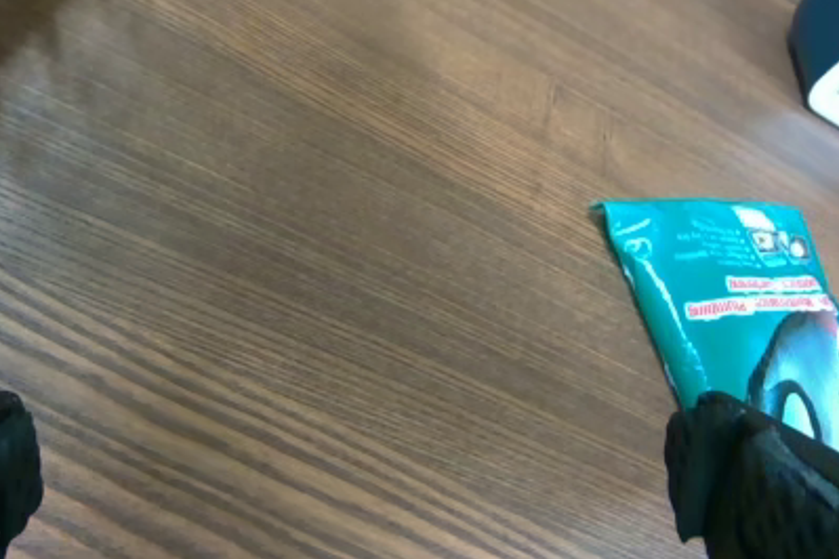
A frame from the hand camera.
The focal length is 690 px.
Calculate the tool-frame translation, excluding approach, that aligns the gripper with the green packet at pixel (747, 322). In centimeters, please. Right by 16.5 centimeters, down by 10.8 centimeters.
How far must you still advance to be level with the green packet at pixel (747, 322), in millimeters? 166 millimeters.
